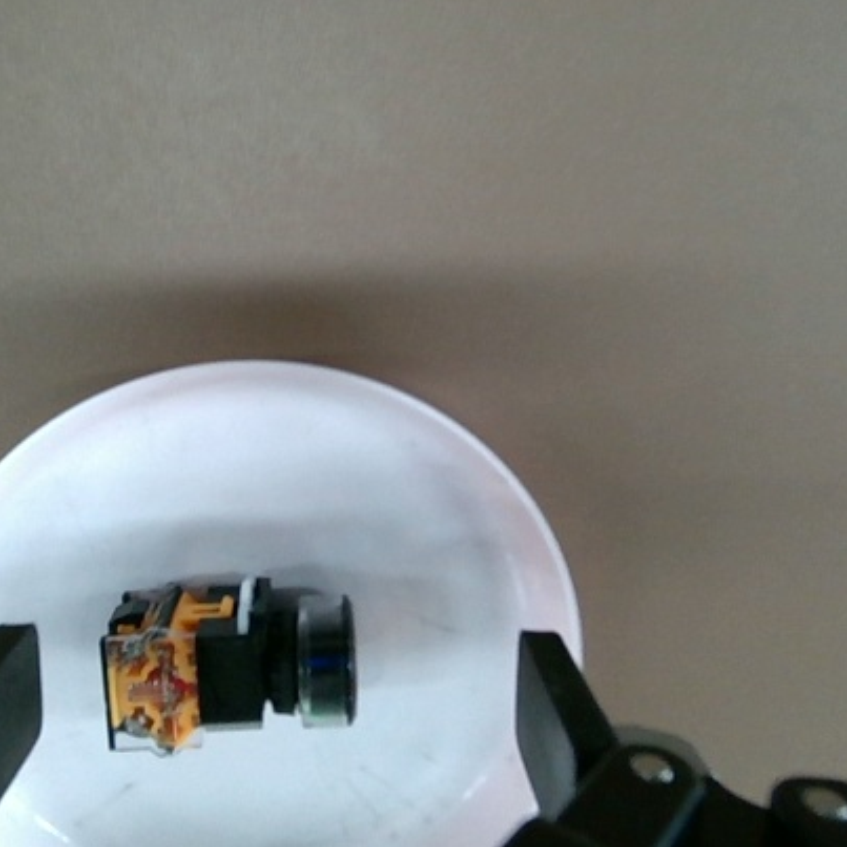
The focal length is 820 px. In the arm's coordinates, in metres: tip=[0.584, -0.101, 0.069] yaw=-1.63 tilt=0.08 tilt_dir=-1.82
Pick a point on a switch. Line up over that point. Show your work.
Switch: pixel (213, 663)
Going straight down, the gripper lands at: (280, 525)
Gap right in the picture ≈ -0.018 m
Gap up in the picture ≈ -0.028 m
Picture right, in the arm's axes = (cos(yaw), sin(yaw)) = (cos(-1.63), sin(-1.63)) = (-0.059, -0.998)
Picture up, in the arm's axes = (-sin(yaw), cos(yaw)) = (0.998, -0.059)
Move = gap right × picture right + gap up × picture up = -0.018 × (-0.059, -0.998) + (-0.028) × (0.998, -0.059) = (-0.027, 0.020) m
New position = tip + move = (0.584, -0.101) + (-0.027, 0.020) = (0.557, -0.081) m
Length of the move = √((-0.027)² + 0.020²) = 0.034 m
Already lined up (within 0.02 m)? 0.034 ≥ 0.02, so no
